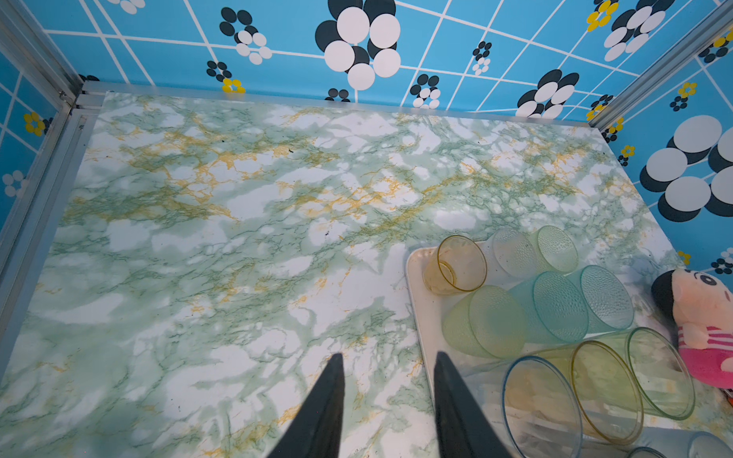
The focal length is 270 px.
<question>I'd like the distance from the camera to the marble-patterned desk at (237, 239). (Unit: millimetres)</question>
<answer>roughly 391 millimeters</answer>
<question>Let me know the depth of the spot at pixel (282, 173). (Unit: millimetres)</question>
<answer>roughly 445 millimeters</answer>
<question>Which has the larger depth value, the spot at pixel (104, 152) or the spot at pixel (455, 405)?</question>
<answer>the spot at pixel (104, 152)</answer>
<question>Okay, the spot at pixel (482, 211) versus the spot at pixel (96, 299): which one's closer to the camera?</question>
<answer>the spot at pixel (96, 299)</answer>
